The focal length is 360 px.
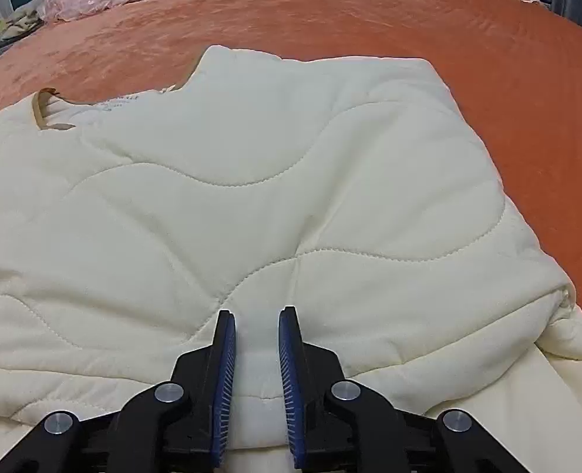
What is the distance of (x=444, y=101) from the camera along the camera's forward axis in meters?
0.178

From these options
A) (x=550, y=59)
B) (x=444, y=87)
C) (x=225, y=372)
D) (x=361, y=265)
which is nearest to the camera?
(x=225, y=372)

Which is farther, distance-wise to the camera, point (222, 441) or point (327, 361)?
point (327, 361)

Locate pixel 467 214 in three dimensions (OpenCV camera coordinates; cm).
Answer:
(6.5, -0.8, 12.3)

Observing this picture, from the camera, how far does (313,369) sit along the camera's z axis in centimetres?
8.4

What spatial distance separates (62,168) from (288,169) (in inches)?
4.67

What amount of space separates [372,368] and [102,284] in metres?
0.095

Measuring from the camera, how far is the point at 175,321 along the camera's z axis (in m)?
0.112

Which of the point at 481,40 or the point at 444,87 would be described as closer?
the point at 444,87

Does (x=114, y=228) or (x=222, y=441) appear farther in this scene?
(x=114, y=228)

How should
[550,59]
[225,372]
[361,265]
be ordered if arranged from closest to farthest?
[225,372] < [361,265] < [550,59]

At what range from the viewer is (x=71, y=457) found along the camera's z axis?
50mm

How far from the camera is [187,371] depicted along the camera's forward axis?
8.2 cm

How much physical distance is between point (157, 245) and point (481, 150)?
0.145m

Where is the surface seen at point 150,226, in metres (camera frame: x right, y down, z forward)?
(-0.055, -0.004, 0.137)

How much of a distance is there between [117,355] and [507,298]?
0.406ft

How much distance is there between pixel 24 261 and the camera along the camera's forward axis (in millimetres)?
121

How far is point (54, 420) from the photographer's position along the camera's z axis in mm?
56

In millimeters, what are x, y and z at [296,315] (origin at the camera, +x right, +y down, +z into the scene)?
(2, 23, 107)

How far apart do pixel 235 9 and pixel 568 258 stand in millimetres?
631

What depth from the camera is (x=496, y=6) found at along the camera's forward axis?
2.161 ft

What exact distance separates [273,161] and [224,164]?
22 millimetres

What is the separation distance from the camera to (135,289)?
0.117 metres
